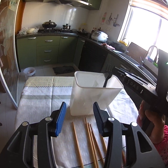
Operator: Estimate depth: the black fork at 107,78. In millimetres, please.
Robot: 244
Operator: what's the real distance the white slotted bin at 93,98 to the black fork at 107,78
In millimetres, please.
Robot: 80
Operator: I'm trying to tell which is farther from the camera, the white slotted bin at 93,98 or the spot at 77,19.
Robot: spot at 77,19
